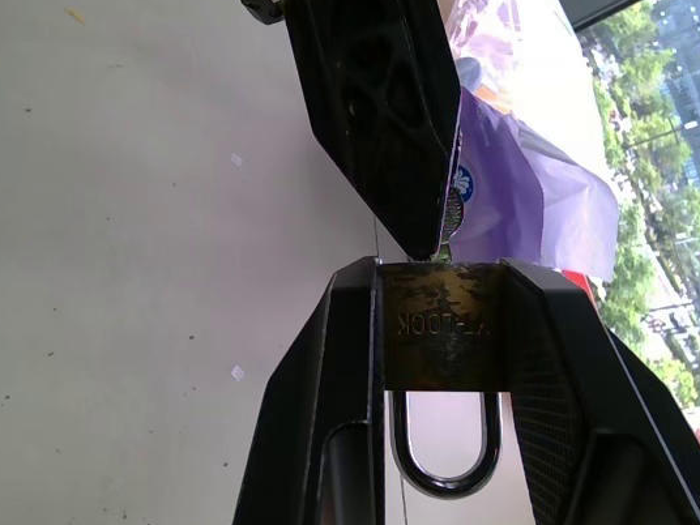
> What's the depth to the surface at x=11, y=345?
143 mm
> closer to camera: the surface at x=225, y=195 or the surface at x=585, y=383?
the surface at x=585, y=383
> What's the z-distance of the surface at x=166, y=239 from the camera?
191 mm
